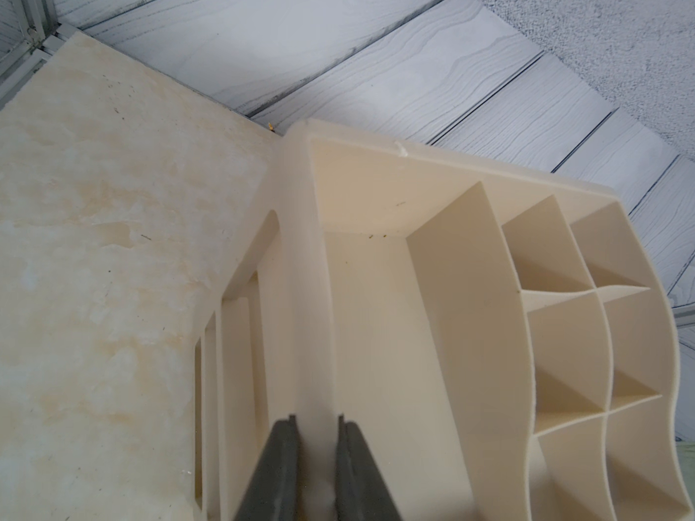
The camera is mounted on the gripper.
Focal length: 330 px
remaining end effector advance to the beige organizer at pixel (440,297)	0.08 m.
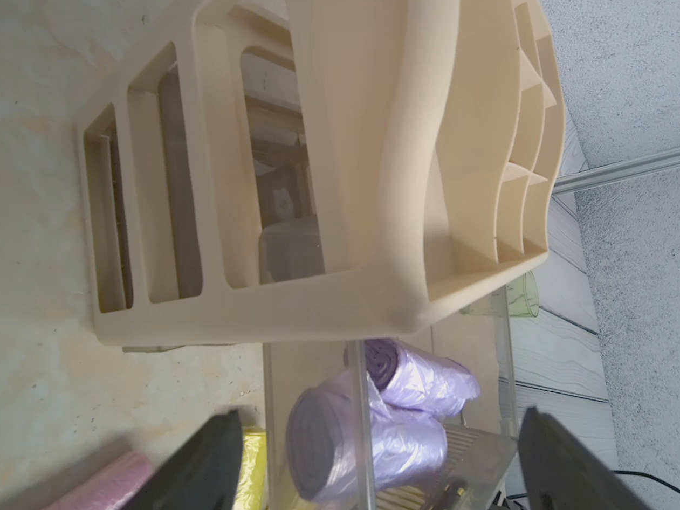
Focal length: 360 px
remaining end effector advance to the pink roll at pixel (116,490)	0.06 m.
